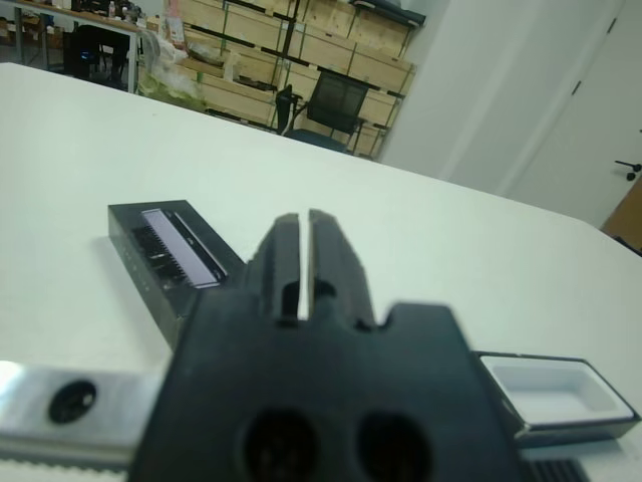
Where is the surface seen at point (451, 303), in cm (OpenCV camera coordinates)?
(13.1, 5.4, 26.2)

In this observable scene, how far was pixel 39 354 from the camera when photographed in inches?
5.05

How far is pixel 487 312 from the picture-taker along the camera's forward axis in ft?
0.870

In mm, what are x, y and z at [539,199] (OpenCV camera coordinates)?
(1992, -363, 2487)

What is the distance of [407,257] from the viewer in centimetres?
31.3

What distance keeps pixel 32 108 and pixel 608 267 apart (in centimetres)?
91.6

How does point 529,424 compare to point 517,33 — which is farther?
point 517,33

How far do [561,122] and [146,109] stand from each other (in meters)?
3.203

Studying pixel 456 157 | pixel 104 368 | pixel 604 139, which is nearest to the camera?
pixel 104 368

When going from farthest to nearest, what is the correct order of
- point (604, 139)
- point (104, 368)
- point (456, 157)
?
point (456, 157) > point (604, 139) > point (104, 368)

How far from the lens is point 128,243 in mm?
175

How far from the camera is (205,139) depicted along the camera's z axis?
0.455 metres

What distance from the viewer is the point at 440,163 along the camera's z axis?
2724 mm

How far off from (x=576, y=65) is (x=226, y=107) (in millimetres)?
2876

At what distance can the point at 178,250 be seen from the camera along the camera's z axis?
17.6 cm

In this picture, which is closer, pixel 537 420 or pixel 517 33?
pixel 537 420

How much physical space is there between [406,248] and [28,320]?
0.317 metres

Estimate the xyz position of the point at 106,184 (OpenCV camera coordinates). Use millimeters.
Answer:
(-176, -52, 265)

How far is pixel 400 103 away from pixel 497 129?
86.5cm

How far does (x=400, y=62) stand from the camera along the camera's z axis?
243.2cm

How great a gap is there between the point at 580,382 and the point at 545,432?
0.082m

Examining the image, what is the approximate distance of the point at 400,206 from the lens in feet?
1.499

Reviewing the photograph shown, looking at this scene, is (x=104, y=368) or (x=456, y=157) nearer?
(x=104, y=368)
